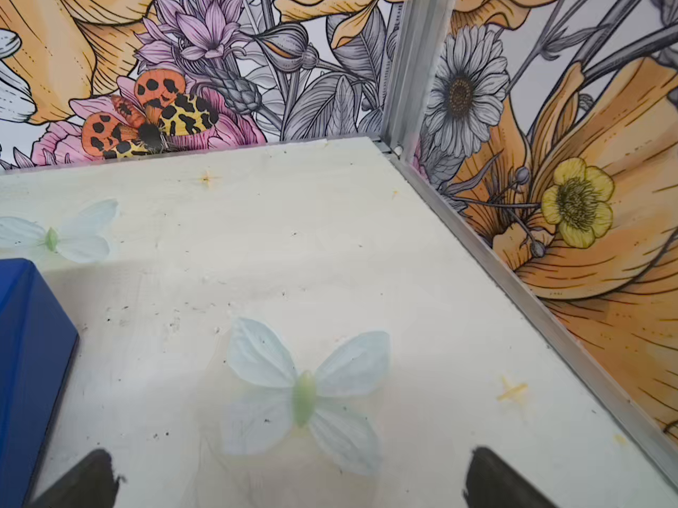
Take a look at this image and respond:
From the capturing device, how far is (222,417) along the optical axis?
190 mm

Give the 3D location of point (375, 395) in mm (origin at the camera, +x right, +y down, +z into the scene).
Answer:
(20, 79, 216)

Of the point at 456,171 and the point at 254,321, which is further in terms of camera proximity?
the point at 456,171

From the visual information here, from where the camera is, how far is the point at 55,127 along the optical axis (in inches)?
13.64

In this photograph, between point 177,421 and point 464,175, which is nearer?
point 177,421

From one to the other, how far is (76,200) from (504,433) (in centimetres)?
37.7

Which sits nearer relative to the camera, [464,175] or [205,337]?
[205,337]

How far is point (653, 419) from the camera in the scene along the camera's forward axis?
0.893 ft

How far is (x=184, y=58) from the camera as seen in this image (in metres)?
0.359

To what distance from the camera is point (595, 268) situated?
0.296m

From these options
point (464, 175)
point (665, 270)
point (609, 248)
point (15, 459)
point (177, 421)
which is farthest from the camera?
point (464, 175)

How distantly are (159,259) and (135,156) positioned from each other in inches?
7.74

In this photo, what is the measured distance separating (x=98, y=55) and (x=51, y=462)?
34.3 cm

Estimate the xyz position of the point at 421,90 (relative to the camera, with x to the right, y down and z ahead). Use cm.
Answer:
(9.2, -17.6, 43.2)

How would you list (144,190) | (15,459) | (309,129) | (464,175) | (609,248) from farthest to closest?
(309,129) > (464,175) > (144,190) > (609,248) > (15,459)

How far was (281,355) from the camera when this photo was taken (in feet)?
0.733

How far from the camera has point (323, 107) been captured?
0.451 meters

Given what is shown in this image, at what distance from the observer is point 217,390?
200 mm

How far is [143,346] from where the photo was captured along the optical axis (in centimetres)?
21.2

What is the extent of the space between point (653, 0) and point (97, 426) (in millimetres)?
397

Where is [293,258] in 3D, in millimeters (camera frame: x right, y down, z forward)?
(-38, 4, 288)

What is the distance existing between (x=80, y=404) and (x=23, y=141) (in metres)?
0.318

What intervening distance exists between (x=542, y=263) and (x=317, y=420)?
0.241 metres
